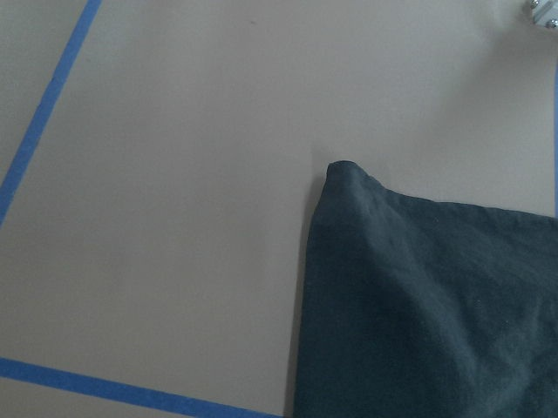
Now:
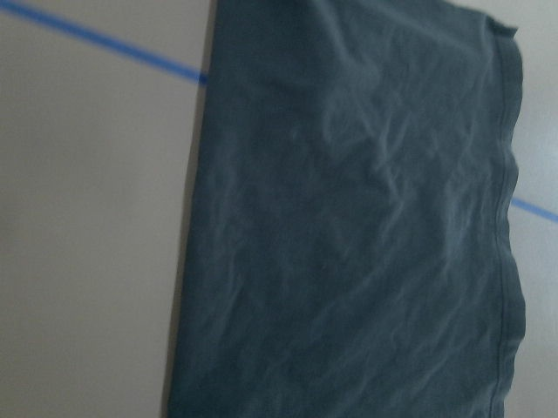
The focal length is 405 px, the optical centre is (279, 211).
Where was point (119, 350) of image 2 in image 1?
out of view
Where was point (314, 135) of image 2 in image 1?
out of view
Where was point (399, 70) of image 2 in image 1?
[553, 353]
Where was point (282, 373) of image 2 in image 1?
out of view
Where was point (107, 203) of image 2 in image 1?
out of view
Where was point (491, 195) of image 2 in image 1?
out of view
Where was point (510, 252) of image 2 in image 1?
out of view
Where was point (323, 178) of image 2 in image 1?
out of view
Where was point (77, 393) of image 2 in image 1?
out of view
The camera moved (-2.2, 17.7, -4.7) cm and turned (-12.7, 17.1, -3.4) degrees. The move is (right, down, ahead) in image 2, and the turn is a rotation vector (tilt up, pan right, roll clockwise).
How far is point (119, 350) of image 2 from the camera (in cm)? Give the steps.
Same point in image 1: out of view, so can't triangulate
Estimated depth ≈ 26.7 cm
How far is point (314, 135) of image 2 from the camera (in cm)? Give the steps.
Same point in image 1: out of view, so can't triangulate
Estimated depth ≈ 33.5 cm
